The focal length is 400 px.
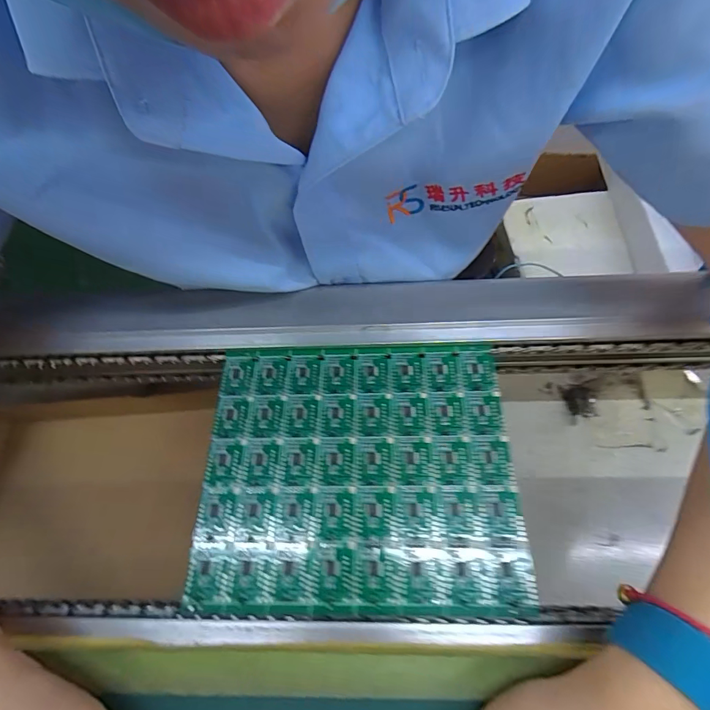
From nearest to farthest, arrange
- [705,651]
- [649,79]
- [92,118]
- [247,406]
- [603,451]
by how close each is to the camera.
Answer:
[705,651] → [649,79] → [92,118] → [247,406] → [603,451]

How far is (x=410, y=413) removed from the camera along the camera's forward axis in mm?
242

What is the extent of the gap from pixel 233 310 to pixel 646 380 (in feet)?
1.145

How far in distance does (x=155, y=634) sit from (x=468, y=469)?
0.177 metres

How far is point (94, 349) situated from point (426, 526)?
0.813 feet

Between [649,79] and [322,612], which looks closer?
[649,79]

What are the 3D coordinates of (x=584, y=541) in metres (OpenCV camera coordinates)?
(0.171, 0.139, 0.298)

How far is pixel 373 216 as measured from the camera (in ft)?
0.795

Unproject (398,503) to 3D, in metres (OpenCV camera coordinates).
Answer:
(0.023, 0.081, 0.218)

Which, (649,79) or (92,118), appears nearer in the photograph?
(649,79)

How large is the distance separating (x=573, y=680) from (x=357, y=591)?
9.5cm

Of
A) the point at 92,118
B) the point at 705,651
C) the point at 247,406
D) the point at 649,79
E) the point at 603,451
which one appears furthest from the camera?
the point at 603,451

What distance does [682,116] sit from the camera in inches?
6.39

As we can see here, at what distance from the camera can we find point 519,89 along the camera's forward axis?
178mm

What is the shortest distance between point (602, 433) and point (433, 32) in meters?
0.313

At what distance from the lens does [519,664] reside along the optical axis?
0.565 feet

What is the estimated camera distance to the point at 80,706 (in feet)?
0.507

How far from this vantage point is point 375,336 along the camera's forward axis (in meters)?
0.264

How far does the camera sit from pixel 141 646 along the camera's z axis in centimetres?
18.8

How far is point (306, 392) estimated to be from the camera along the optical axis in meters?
0.252

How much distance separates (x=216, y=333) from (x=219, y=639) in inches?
6.76

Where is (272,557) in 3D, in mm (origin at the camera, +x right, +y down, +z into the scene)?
(-43, 106, 209)

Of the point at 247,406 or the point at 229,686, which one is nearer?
the point at 229,686
